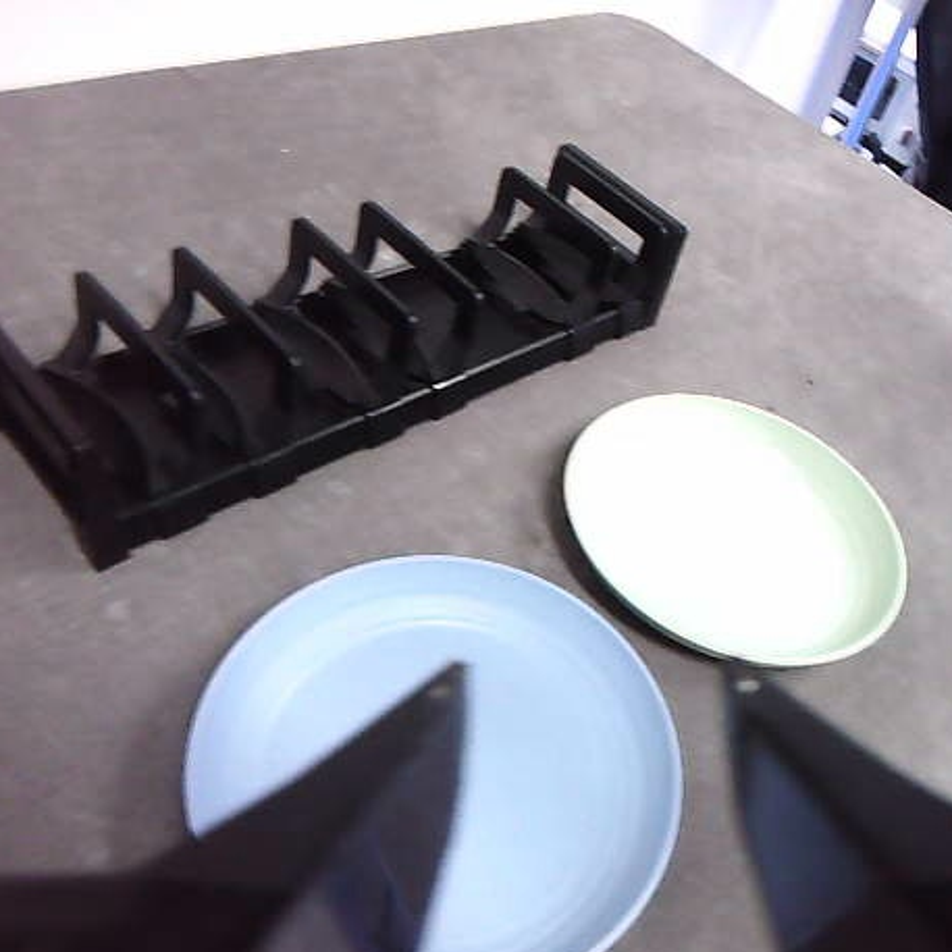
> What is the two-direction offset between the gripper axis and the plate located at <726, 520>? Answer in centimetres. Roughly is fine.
right by 8 cm, down by 13 cm
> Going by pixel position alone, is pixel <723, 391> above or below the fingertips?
above
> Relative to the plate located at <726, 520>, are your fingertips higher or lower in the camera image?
lower
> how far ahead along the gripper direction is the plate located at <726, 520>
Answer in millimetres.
403 mm
